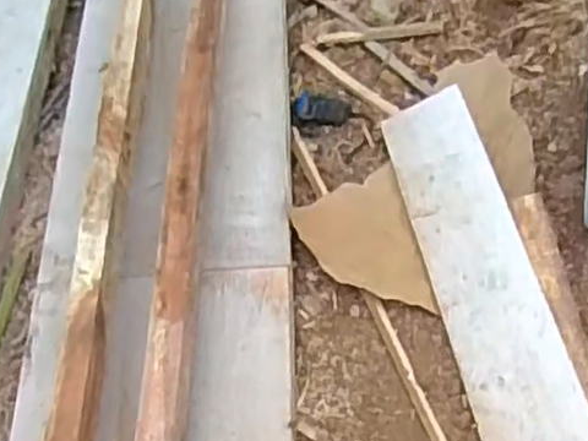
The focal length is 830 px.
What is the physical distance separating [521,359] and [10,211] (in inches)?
26.34

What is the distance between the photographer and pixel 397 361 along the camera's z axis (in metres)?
0.946

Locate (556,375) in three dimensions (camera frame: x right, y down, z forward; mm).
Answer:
(280, 165, 861)

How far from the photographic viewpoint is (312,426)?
34.83 inches

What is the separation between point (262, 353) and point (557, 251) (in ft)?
1.170

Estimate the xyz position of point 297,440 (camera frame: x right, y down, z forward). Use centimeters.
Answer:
(0.5, 23.0, 86.7)

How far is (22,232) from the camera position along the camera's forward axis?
110.2 cm

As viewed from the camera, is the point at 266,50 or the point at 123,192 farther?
the point at 266,50

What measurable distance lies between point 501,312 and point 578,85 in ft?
1.220

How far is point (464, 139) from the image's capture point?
1.061 m

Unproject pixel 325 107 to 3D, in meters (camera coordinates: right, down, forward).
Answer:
(0.045, -0.156, 1.154)

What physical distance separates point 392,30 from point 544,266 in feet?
1.697

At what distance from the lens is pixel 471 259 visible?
96.7 cm

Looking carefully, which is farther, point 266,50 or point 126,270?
point 266,50

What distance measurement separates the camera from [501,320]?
91.9cm

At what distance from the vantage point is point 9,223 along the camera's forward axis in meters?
1.102

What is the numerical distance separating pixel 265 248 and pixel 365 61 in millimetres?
405

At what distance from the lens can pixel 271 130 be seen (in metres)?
1.111

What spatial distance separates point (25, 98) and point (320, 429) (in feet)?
2.046

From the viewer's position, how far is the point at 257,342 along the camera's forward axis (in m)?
0.927
